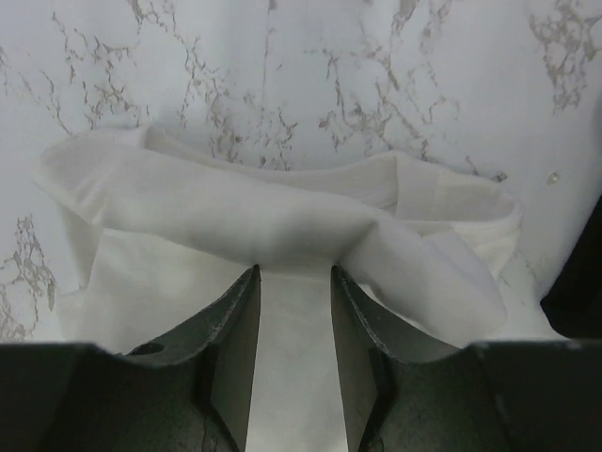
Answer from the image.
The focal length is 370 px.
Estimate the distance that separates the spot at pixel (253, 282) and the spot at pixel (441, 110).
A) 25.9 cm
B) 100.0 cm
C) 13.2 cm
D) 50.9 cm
C
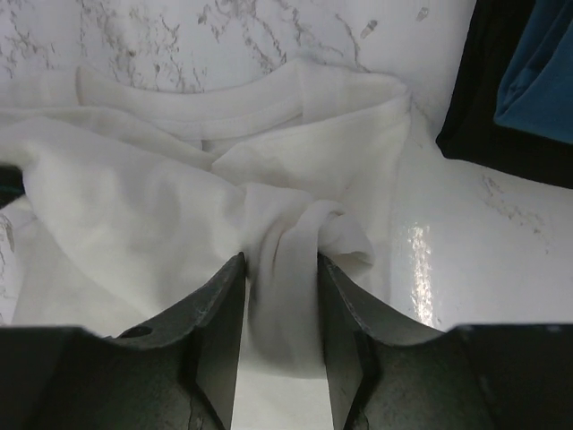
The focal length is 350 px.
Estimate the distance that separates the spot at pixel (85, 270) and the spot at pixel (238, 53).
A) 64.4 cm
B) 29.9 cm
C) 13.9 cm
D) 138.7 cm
C
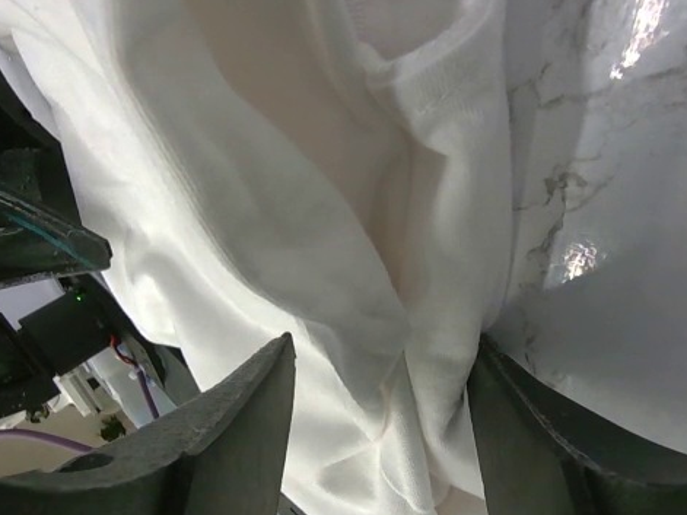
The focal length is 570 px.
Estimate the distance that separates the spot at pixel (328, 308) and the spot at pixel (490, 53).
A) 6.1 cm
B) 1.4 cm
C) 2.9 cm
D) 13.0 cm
A
